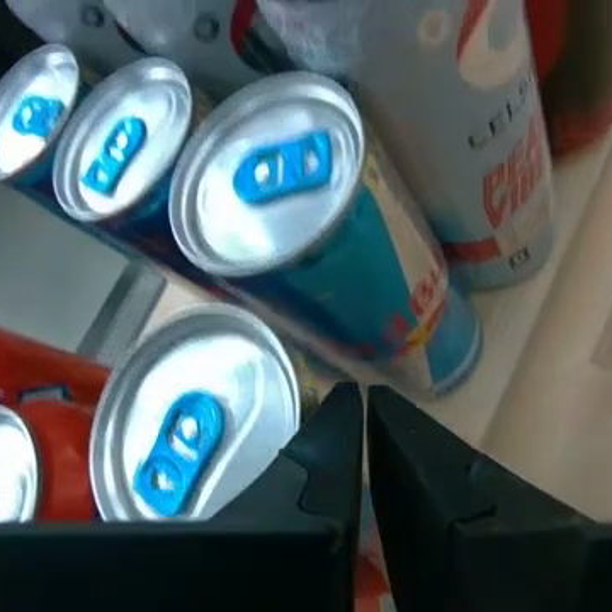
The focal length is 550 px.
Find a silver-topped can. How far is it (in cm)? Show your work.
Position in the image: (208, 400)
Edges: (99, 509), (274, 333)
Size in the image = √((274 - 99)² + (509 - 333)²) = 248 px
Physical size ≈ 5.1 cm
Depth = focal length · physical size / size in the image = 550 · 5.1 / 248 = 11.3 cm
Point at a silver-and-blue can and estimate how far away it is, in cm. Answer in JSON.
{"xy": [143, 109], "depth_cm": 15.7}
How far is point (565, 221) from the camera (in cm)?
22.7
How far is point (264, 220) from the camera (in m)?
0.122
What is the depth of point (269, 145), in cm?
12.7
